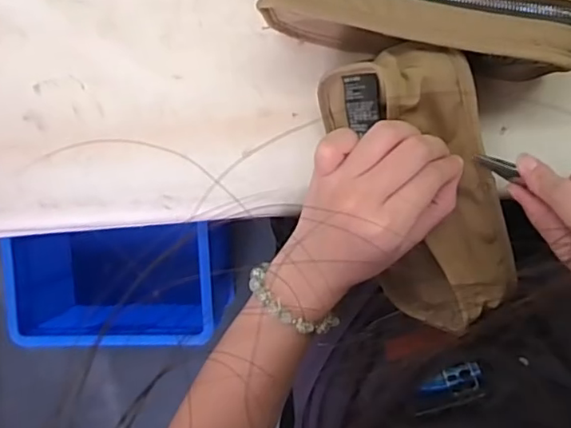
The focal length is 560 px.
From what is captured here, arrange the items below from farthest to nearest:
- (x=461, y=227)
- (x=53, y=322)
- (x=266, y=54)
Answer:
(x=53, y=322) → (x=266, y=54) → (x=461, y=227)

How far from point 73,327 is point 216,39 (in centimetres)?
83.4

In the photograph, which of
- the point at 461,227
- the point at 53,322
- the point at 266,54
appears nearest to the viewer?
the point at 461,227

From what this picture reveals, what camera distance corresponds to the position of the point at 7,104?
0.426 m

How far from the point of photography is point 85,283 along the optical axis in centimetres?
109.9

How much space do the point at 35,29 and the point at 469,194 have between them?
0.321 meters

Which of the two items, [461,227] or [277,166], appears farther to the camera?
[277,166]

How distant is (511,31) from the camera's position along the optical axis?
0.293 metres

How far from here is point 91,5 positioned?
41.0cm

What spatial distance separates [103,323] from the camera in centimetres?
109.5

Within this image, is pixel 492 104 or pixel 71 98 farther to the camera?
pixel 71 98

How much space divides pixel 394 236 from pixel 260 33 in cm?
18.4

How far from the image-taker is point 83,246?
1.105 m

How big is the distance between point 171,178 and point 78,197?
6.8cm

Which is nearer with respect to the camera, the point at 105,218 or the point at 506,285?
the point at 506,285

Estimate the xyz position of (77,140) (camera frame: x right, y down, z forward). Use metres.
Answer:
(-0.146, -0.052, 0.421)

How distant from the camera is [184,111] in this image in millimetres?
408

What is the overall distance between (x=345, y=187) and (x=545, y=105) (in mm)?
169

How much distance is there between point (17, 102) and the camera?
0.425 m

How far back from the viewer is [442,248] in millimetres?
350

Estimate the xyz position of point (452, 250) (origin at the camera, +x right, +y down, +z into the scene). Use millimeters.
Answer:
(108, 24, 351)

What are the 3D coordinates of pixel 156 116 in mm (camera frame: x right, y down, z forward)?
(-89, -69, 411)

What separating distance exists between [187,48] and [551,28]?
240 millimetres
